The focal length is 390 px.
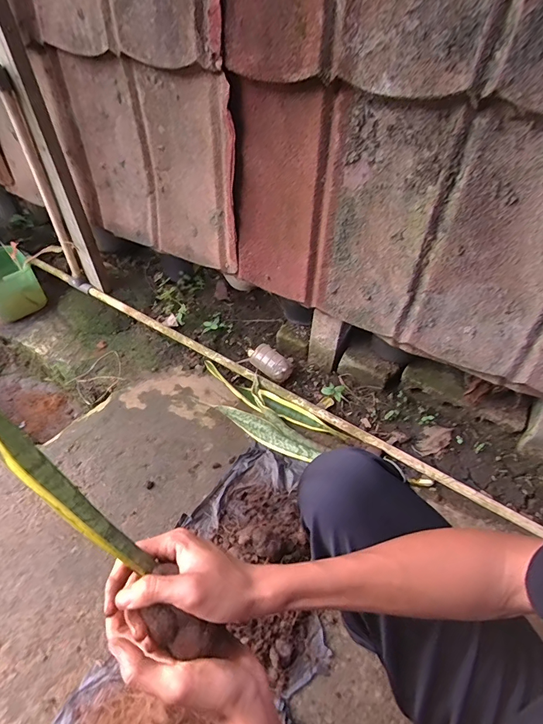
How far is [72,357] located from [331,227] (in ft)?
2.68

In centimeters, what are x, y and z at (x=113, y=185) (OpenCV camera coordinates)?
(-39.1, -43.7, 96.5)

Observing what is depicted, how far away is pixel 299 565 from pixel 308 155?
61.3cm

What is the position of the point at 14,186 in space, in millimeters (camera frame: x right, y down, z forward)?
(-788, -540, 1196)

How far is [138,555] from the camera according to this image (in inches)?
11.82

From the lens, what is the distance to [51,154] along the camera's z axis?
0.91 metres

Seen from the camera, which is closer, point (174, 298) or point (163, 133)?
point (163, 133)

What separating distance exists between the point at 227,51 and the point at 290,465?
769mm

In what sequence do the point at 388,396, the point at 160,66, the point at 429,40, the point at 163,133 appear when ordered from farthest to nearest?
the point at 388,396
the point at 163,133
the point at 160,66
the point at 429,40

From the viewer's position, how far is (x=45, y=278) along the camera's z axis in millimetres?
1256

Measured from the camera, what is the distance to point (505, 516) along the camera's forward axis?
31.41 inches

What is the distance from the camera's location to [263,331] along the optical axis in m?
1.16

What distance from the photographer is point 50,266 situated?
1239mm

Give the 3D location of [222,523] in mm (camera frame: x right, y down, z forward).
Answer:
(-97, 318, 767)

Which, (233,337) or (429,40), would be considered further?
(233,337)

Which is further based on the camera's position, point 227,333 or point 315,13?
point 227,333

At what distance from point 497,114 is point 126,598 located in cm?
64.5

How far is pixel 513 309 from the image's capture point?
0.62 metres

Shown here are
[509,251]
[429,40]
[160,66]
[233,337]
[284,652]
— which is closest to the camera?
[429,40]

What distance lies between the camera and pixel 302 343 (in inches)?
40.53

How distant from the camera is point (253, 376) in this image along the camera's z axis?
1.00 m

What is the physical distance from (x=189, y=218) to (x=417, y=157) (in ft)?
1.73

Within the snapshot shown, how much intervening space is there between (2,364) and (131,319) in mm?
469
